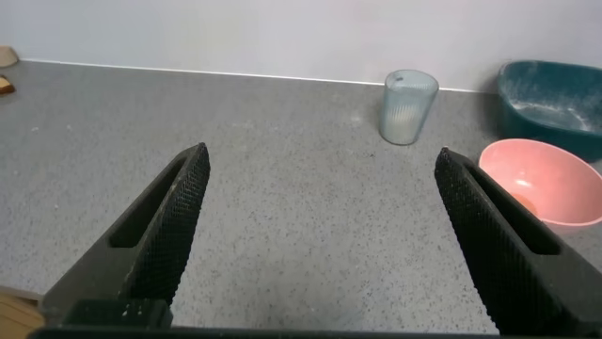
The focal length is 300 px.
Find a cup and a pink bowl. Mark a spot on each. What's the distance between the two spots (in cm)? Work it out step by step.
Cup: pixel (408, 106), depth ≈ 49.0 cm
Pink bowl: pixel (545, 181), depth ≈ 43.4 cm
Offset in the image plane ≈ 21.3 cm
Depth offset = 49.0 − 43.4 = 5.6 cm
Total distance = √(offset in the image plane² + depth offset²) = √(21.3² + 5.6²) = 22.0 cm
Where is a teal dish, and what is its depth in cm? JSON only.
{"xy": [555, 94], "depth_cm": 57.6}
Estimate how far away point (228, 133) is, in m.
0.595
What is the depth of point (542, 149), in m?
0.429
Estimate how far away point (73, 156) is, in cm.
56.8
